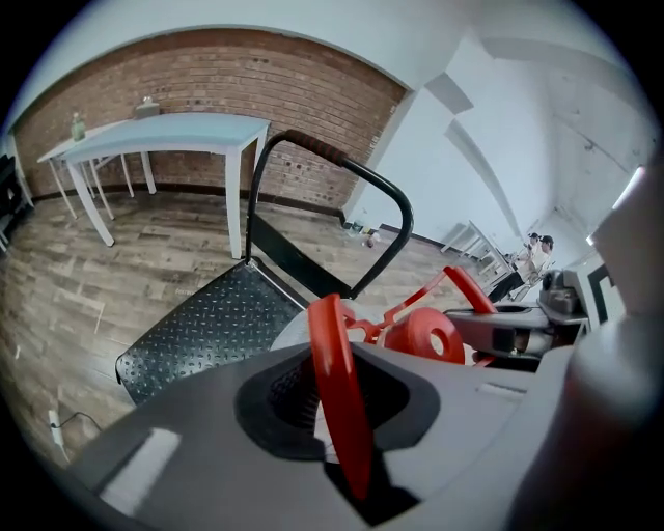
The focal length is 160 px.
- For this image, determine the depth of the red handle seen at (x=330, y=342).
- around 0.078 meters
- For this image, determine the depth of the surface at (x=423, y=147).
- around 1.023 meters
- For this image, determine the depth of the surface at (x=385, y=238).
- around 1.843 meters
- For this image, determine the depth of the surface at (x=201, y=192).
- around 1.139 meters
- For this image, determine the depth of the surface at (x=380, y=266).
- around 0.392 meters
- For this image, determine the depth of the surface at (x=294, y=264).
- around 0.533 meters
